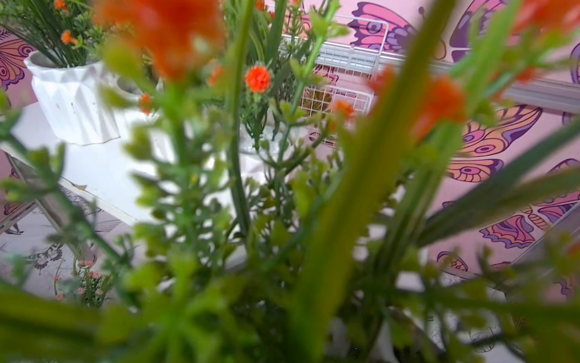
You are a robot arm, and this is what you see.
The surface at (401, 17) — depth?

It's roughly 43.3 cm from the lens.

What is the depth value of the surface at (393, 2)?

It's about 42.4 cm away.

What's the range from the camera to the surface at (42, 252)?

53.7 cm or so.

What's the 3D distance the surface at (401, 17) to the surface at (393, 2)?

roughly 2.6 cm

